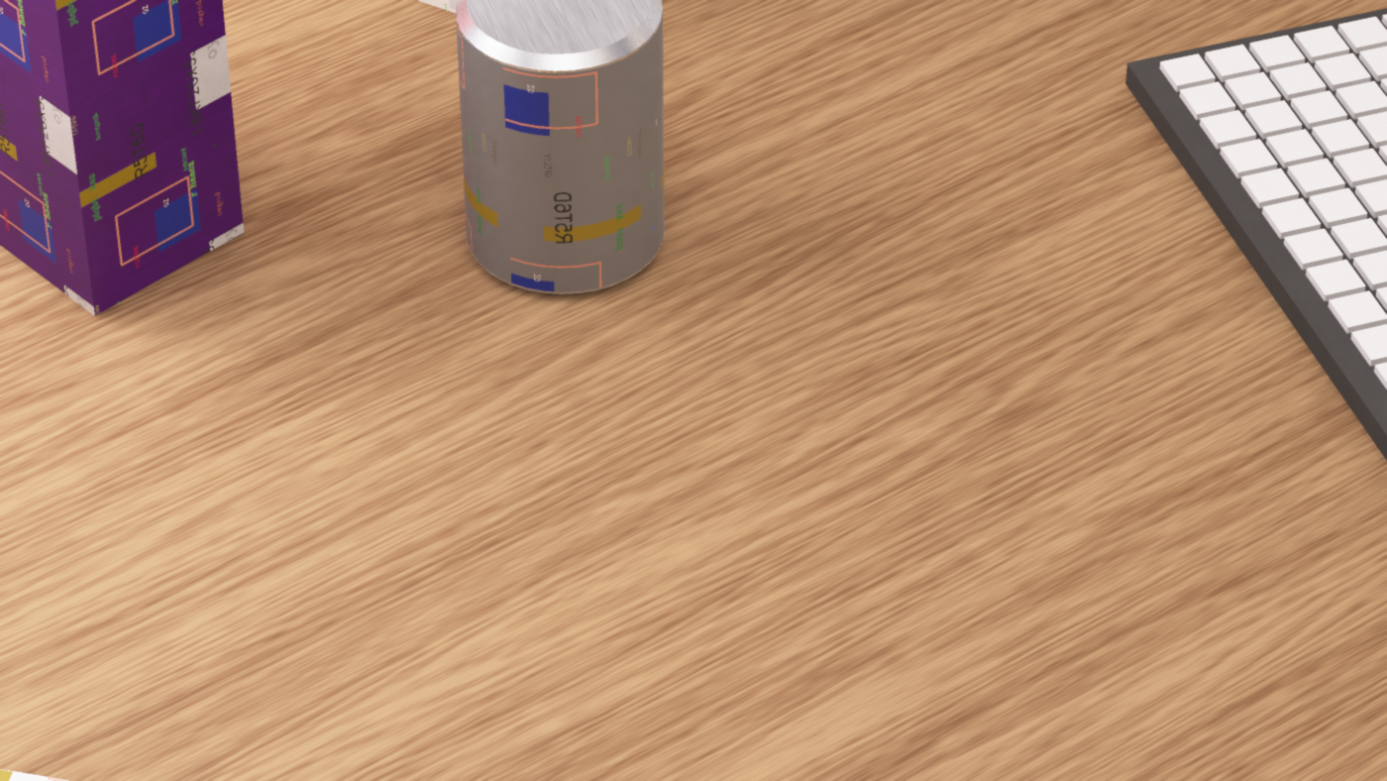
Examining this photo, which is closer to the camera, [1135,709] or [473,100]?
[1135,709]

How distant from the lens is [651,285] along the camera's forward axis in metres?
1.54

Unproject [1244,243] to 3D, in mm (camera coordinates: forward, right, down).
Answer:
(1551, 205, -55)

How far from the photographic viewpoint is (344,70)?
1.64 m

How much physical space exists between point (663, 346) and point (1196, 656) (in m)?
0.24

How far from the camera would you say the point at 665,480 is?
57.64 inches

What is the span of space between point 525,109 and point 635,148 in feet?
0.15

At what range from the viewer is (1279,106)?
5.243 feet

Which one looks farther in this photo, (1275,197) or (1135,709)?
(1275,197)

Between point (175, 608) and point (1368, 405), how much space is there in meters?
0.42

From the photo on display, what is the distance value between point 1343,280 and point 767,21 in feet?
0.91

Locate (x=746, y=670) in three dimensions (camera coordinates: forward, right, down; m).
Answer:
(1.393, 0.018, 0.093)

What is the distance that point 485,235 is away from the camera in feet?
5.03

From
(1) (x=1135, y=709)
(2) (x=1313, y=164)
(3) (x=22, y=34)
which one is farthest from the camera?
(2) (x=1313, y=164)

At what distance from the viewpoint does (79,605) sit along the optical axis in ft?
4.65

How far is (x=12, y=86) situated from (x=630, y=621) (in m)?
0.30

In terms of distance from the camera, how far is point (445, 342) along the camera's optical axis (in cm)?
152.0

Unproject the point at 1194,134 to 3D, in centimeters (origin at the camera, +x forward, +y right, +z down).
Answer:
(159.0, 19.0, -9.7)

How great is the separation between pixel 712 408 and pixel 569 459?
0.06 metres

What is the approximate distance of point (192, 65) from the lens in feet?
4.93

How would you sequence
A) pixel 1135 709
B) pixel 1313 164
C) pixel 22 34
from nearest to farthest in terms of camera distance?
pixel 1135 709 < pixel 22 34 < pixel 1313 164

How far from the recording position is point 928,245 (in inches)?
61.50

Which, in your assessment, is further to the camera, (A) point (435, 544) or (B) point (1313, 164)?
(B) point (1313, 164)
